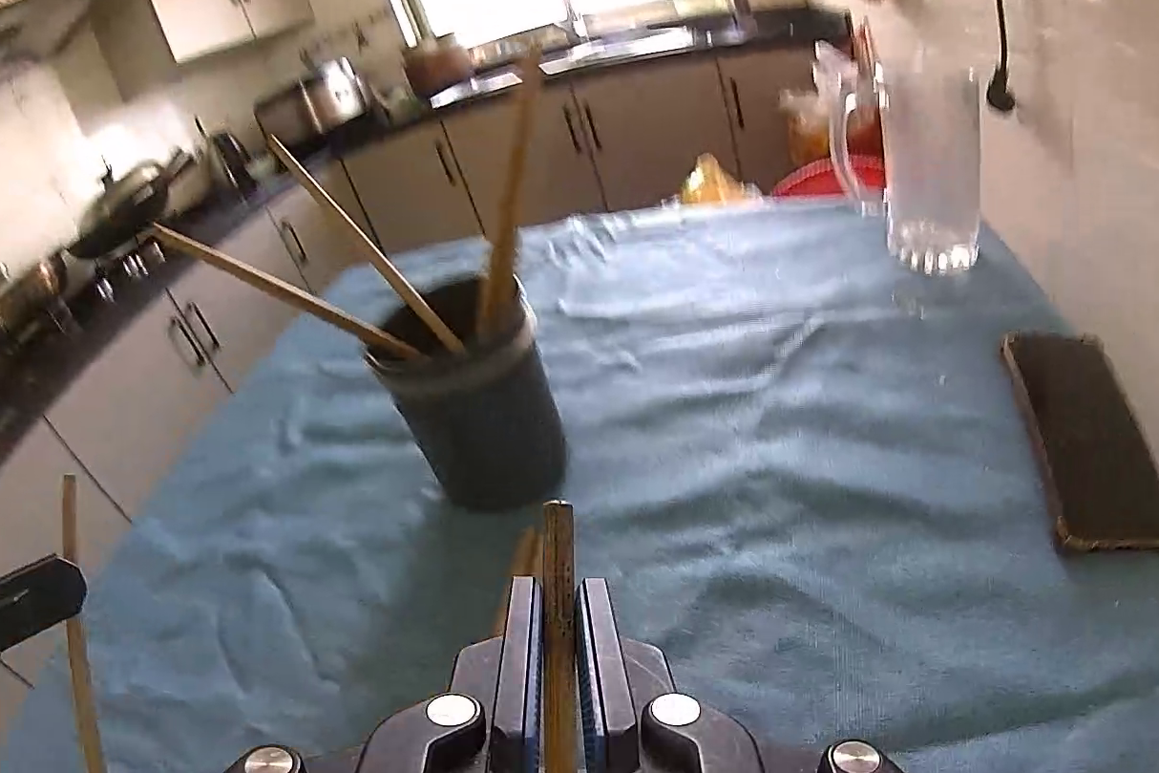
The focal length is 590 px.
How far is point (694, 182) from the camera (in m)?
0.793
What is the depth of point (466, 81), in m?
1.643
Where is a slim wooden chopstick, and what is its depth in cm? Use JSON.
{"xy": [497, 289], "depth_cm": 27.1}
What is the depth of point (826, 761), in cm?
6.6
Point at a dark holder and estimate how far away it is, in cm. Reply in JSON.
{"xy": [481, 414], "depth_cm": 26.6}
